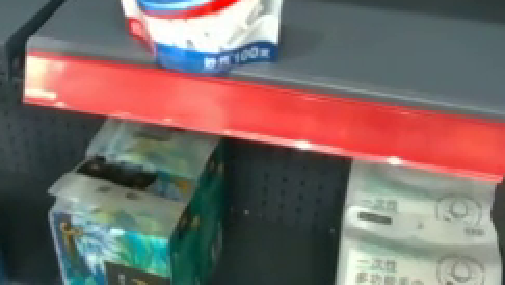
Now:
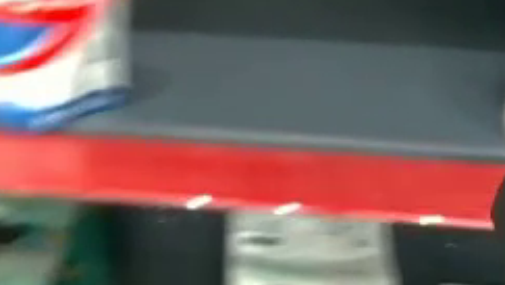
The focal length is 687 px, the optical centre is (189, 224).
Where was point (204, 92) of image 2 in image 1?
[353, 54]
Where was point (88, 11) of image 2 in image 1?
out of view
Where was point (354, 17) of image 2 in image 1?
[500, 2]
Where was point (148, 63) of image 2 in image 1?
[299, 25]
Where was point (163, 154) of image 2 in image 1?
[311, 104]
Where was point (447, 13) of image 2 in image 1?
out of view
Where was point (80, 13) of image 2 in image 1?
out of view
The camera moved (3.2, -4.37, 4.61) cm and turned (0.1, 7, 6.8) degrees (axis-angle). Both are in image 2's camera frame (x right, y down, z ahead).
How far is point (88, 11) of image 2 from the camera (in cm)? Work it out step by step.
Same point in image 1: out of view, so can't triangulate
Estimated depth ≈ 39.1 cm
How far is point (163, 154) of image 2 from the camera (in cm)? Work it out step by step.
Same point in image 1: (311, 104)
Lens distortion: small
Corrected for the turn = (311, 104) rotated by (-0.1, -7, -6.8) degrees = (211, 98)
Parallax in y = 98 - 154 = -56 px
Pixels from centre = 98 - 224 = -126 px
Depth = (focal length · move down - pixels from centre · move ahead) / parallax = (687 · (-4.37) - (-126) · 4.61) / (-56) = (-3002.19 - (-580.86)) / (-56) = -2421.33 / (-56) = 43.2 cm
